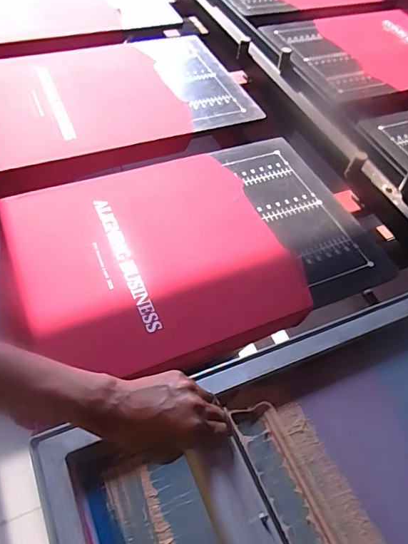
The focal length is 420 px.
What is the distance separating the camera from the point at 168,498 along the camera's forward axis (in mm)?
485

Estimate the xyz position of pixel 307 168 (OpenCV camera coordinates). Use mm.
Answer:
(212, -213, 878)

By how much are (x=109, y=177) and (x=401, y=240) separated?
1.928 ft

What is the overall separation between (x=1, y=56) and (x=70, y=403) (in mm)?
968

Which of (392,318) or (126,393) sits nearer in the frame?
(126,393)

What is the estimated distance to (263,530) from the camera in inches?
15.96

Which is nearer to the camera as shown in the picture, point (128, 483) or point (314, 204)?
point (128, 483)

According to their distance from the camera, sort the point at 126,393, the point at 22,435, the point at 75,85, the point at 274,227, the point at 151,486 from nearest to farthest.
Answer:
the point at 126,393, the point at 151,486, the point at 274,227, the point at 75,85, the point at 22,435

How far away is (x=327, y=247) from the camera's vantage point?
0.737 meters

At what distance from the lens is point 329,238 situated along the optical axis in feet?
2.453

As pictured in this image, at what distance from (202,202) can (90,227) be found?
0.681ft

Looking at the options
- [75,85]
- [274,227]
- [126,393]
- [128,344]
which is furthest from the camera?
[75,85]

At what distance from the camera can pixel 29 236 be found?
71.5 cm

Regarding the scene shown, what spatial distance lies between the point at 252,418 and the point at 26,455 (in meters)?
0.936

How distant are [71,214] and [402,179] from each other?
24.56 inches

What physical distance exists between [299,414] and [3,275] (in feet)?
1.809

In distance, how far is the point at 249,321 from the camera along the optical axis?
632 mm

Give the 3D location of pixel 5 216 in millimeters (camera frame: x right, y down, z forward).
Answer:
(-340, -95, 717)

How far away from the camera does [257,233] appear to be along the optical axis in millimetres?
749

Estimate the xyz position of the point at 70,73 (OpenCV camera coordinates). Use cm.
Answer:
(-31.2, -46.4, 98.8)

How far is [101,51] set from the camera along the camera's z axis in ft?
3.380

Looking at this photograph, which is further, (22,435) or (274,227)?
(22,435)

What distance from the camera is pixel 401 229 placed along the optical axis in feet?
2.756
